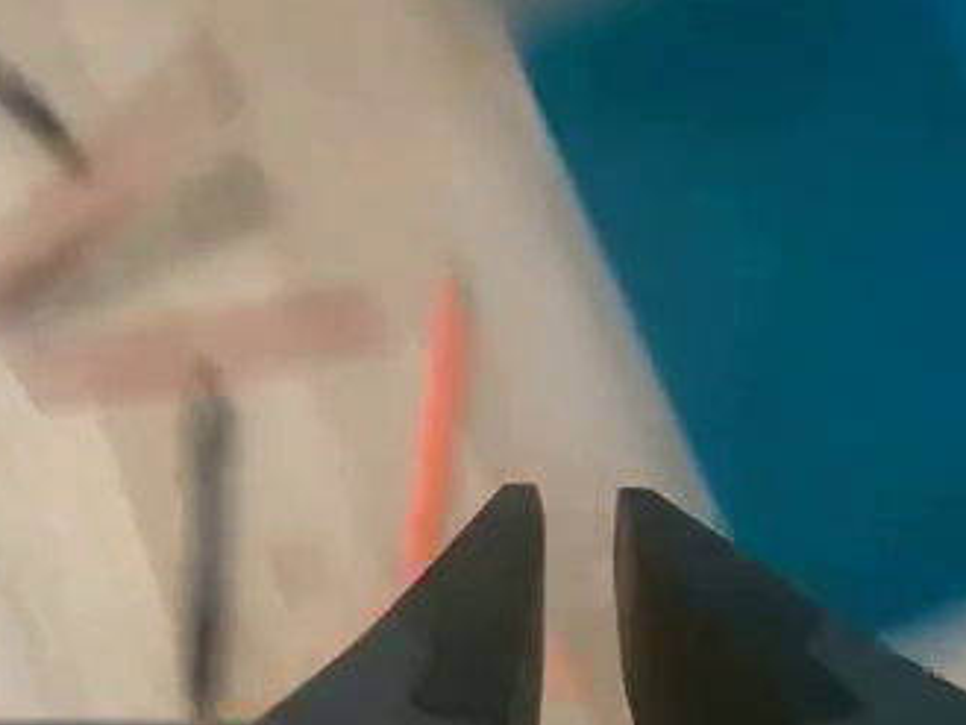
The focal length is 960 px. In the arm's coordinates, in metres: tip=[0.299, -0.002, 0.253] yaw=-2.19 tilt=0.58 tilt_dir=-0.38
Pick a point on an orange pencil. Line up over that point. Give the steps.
Orange pencil: at (430, 424)
Where the gripper would land: (622, 562)
Gap right in the image: about -0.075 m
Gap up in the image: about 0.053 m
Image right, in the arm's axes = (cos(yaw), sin(yaw)) = (cos(-2.19), sin(-2.19)) = (-0.580, -0.814)
Image up, in the arm's axes = (-sin(yaw), cos(yaw)) = (0.814, -0.580)
Move = gap right * image right + gap up * image up = -0.075 * (-0.580, -0.814) + 0.053 * (0.814, -0.580) = (0.087, 0.030) m
Goal = tip + move = (0.299, -0.002) + (0.087, 0.030) = (0.386, 0.028) m
Distance to move = sqrt(0.087^2 + 0.030^2) = 0.092 m
Already lined up (within 0.02 m)? 0.092 >= 0.02, so no
